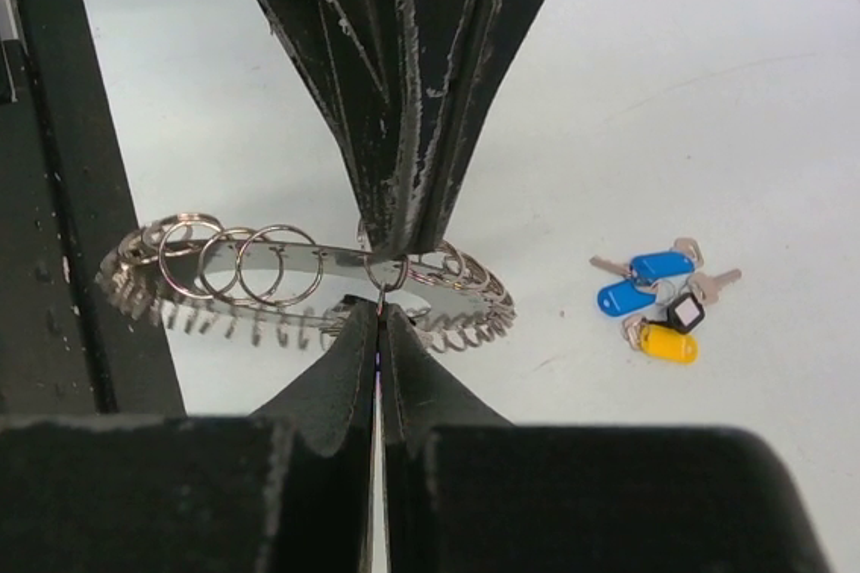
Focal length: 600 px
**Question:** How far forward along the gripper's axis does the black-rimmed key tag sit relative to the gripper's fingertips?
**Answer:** 0.144 meters.

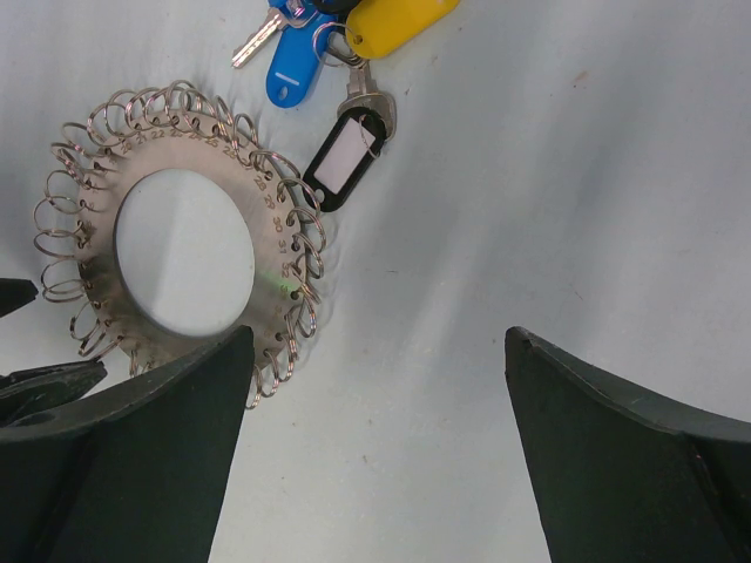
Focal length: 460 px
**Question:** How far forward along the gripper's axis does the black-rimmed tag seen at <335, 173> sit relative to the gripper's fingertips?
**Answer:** 0.081 meters.

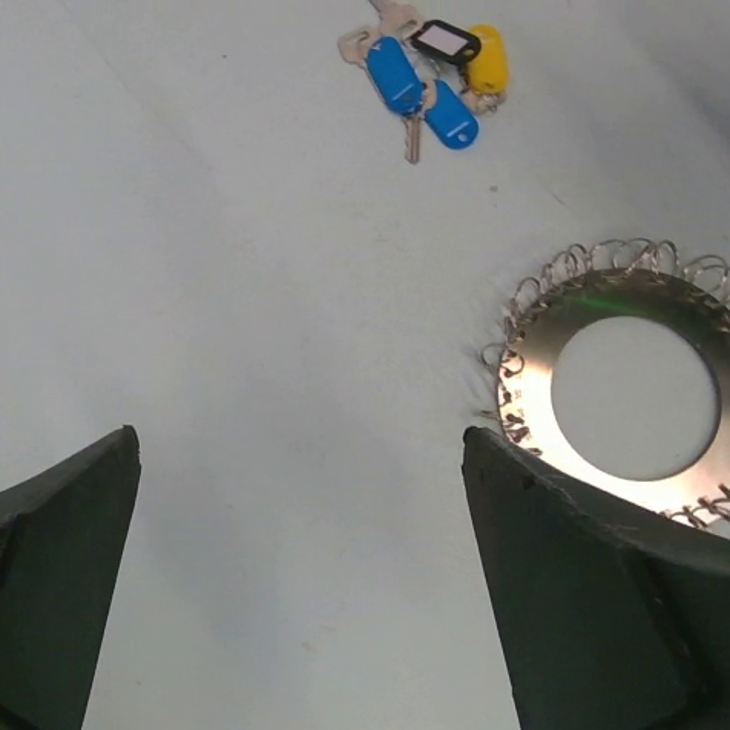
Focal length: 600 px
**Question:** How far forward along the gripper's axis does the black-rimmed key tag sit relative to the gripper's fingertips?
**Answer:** 0.292 meters.

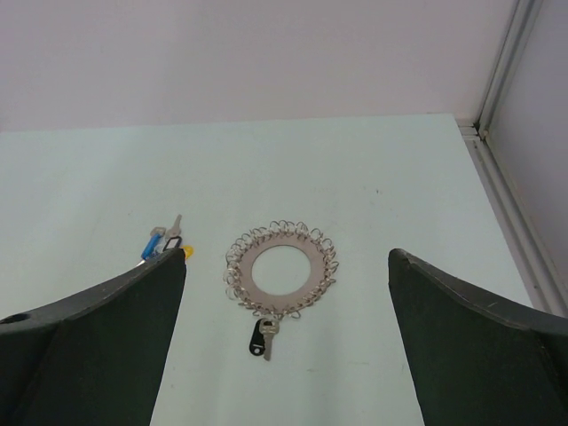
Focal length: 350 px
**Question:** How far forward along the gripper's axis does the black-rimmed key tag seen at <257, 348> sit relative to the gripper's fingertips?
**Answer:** 0.059 meters.

